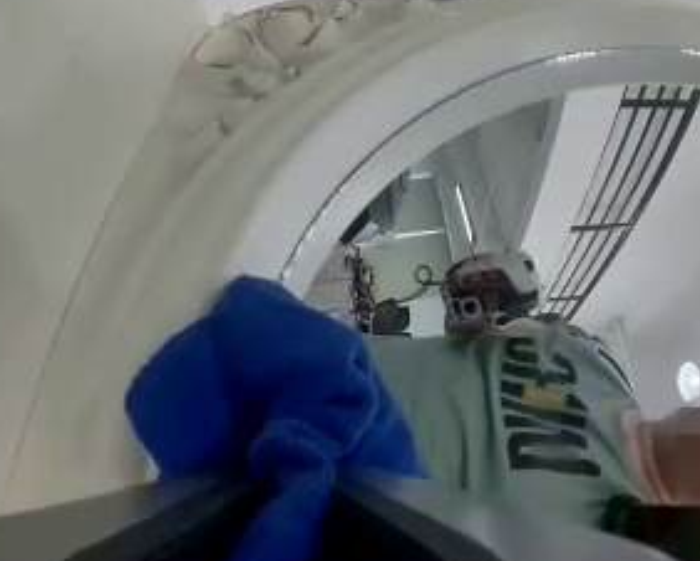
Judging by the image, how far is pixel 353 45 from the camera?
20.0 cm

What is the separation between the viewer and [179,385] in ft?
0.329

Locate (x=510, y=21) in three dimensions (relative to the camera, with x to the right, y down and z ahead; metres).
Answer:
(0.100, -0.153, 0.195)

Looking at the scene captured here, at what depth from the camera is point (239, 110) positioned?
206mm

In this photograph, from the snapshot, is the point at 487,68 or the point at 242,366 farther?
the point at 487,68

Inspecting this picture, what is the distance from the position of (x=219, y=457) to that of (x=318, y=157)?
0.134 m

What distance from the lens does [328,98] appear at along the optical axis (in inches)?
6.90

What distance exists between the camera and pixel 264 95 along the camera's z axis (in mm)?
212

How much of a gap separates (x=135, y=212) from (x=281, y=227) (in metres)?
0.091

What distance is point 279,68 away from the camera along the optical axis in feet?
0.742

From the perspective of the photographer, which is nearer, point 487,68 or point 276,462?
point 276,462

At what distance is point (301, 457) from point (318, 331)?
0.119ft

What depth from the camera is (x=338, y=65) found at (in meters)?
0.190

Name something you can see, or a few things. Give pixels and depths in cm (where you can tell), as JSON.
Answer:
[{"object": "blue cloth", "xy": [269, 443], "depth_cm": 9.2}, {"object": "mirror glass", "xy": [656, 266]}]

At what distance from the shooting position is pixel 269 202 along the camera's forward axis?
15.7 cm

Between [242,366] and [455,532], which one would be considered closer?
[455,532]

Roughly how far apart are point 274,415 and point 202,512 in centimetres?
3.4

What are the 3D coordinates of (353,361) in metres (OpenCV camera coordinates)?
(0.001, 0.024, 0.109)
